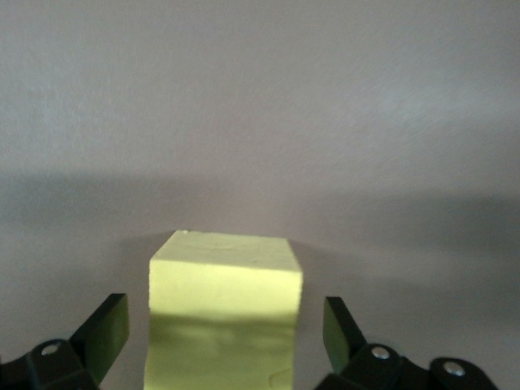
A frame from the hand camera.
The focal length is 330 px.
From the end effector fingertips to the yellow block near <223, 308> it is 0.035 m.
